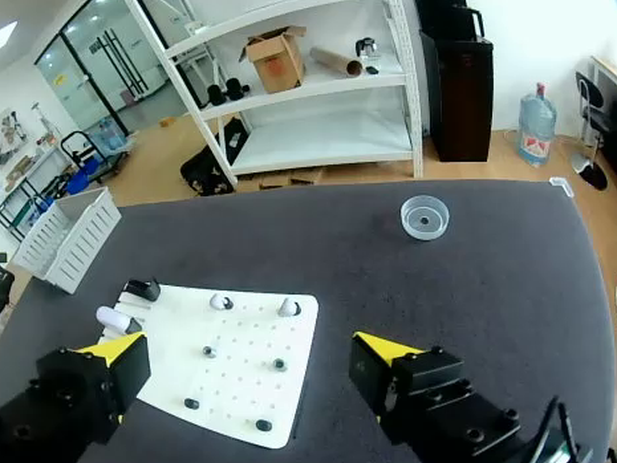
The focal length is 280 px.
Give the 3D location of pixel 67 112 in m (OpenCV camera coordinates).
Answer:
(-3.810, -2.065, 2.998)

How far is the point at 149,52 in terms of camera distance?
2.589 m

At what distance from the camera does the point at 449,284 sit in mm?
269

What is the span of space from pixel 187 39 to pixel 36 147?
380.3 centimetres

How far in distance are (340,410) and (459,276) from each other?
182mm

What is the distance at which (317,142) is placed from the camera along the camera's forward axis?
163.1cm

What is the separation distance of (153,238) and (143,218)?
0.280 ft

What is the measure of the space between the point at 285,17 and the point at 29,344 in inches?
71.24

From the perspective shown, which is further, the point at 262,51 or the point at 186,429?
the point at 262,51

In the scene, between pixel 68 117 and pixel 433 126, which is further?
pixel 68 117

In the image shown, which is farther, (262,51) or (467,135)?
(467,135)

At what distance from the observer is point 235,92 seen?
130.1 cm

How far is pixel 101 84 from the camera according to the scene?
2.813 meters

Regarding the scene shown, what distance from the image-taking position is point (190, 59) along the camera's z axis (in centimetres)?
252.2

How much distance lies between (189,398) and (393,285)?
0.240 m

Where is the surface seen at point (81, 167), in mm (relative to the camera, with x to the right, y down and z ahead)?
(-2797, -854, 2615)

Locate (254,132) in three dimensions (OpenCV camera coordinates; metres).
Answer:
(-0.379, -0.735, 1.946)

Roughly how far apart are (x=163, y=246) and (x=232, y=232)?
130 mm

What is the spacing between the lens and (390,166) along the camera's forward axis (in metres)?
1.590

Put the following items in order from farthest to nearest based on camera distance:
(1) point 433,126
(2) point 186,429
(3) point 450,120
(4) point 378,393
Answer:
(1) point 433,126 > (3) point 450,120 > (2) point 186,429 > (4) point 378,393

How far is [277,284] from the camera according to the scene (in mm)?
320

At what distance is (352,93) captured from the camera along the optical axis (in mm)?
1681

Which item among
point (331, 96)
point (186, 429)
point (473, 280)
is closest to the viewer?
point (186, 429)
